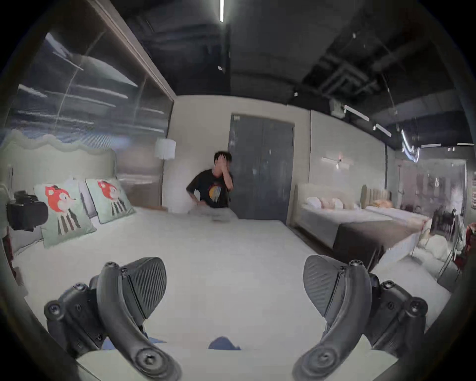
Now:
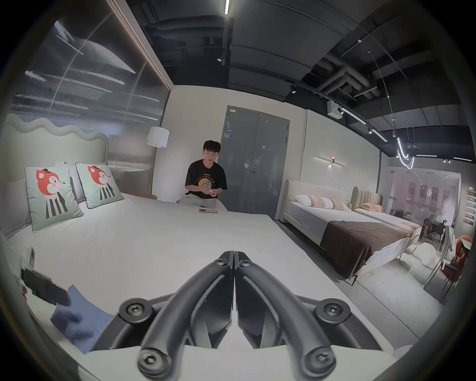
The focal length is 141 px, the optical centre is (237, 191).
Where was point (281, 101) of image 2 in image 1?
[284, 104]
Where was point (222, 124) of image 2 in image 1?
[227, 132]
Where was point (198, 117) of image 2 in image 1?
[204, 127]
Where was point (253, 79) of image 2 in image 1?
[255, 85]
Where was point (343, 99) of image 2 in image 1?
[345, 97]
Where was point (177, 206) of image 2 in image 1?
[188, 217]
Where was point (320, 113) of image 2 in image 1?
[324, 112]
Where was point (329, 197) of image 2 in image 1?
[338, 197]
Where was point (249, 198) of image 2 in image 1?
[259, 204]
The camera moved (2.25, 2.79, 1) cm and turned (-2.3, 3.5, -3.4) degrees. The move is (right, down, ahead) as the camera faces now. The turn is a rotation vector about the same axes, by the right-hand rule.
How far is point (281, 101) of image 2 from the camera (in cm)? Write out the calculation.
In image 1: (284, 104)
Lens distortion: too large to triangulate
Depth: about 278.0 cm
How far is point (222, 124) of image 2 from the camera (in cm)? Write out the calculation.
In image 1: (227, 132)
Lens distortion: too large to triangulate
Depth: about 271.4 cm
